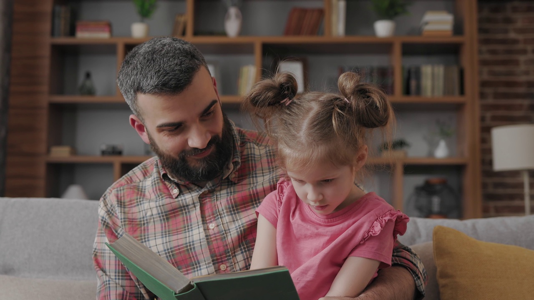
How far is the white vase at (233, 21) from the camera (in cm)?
375.0
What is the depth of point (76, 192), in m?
3.688
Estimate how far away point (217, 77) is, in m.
3.809
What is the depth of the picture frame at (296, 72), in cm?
379.1
